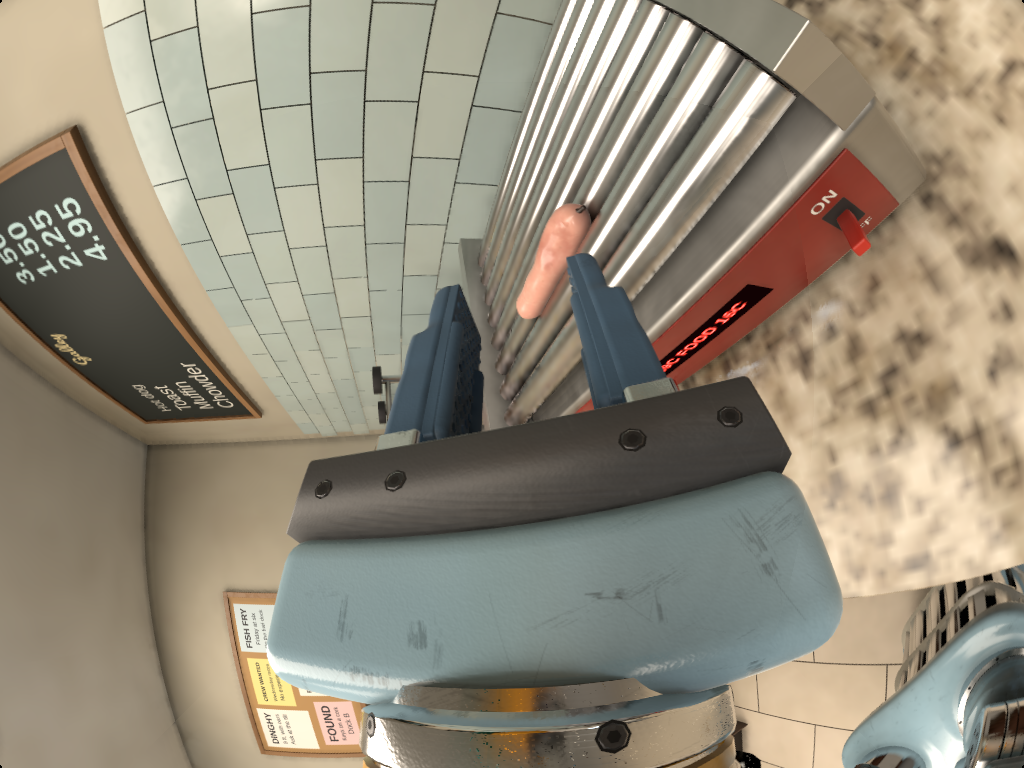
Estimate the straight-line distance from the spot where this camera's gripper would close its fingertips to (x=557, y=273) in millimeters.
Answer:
139

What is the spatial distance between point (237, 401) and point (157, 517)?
0.98 metres

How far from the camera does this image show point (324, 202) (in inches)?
21.94

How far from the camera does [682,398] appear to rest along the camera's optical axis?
0.06m

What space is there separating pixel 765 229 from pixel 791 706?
1708 millimetres

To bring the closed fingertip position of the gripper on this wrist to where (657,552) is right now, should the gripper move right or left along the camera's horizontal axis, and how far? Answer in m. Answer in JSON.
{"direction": "right", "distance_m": 0.016}

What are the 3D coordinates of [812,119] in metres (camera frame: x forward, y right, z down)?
(0.102, 0.130, -0.115)

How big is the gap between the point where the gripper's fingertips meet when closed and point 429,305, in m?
0.80

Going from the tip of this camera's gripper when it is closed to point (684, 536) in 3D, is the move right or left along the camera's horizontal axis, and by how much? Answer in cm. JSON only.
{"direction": "right", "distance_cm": 2.0}

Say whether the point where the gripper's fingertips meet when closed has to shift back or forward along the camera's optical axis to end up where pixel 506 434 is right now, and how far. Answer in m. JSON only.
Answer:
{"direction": "back", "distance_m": 0.080}

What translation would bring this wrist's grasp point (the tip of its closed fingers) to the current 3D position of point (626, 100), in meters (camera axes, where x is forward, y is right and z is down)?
(0.023, 0.063, -0.130)

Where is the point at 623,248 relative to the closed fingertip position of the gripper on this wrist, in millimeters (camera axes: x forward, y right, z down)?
(51, 59, -43)

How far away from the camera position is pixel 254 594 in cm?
126.4

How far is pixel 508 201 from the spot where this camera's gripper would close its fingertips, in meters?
0.29

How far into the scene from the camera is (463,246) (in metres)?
0.55

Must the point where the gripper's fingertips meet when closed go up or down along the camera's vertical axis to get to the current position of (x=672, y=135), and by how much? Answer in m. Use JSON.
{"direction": "up", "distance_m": 0.090}

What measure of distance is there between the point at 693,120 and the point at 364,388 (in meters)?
1.28

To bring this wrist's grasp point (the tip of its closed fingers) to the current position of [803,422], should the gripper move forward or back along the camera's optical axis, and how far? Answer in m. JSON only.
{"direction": "forward", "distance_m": 0.072}

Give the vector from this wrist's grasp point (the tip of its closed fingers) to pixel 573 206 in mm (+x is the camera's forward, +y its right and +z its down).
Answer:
(84, 37, -84)

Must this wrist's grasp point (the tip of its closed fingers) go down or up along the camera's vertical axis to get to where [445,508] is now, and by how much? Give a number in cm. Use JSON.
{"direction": "down", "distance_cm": 5.4}
